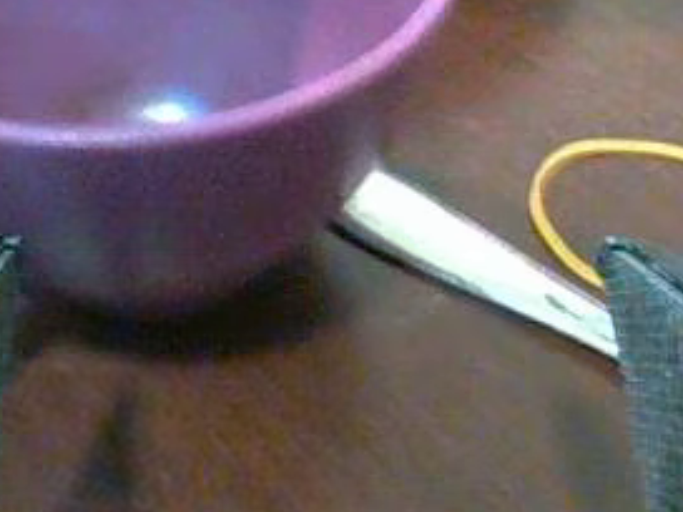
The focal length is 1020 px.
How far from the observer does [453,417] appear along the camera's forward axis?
0.558 ft

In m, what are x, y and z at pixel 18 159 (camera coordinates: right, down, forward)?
(-0.038, -0.011, 0.116)

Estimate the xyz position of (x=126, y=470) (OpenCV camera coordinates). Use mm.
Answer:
(-34, 33, 158)

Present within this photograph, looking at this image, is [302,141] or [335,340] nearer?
[302,141]

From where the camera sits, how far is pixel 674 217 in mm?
203

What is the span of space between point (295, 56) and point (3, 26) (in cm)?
5.5

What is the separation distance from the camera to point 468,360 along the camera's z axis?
6.99 inches

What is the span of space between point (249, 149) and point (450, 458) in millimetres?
67

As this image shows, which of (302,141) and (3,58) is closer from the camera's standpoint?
(302,141)

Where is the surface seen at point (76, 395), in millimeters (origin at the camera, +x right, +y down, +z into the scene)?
(-44, 23, 165)

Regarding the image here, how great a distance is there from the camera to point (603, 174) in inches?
8.21

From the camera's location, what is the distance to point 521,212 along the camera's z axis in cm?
19.9

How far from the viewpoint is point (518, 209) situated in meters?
0.20

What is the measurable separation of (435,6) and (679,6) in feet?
0.46

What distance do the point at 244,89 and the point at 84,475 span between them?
8.2 cm

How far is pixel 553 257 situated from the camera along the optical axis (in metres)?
0.19

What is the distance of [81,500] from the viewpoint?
0.505 ft

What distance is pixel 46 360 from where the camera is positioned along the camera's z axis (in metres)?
0.17

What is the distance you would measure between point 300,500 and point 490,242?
6.0cm
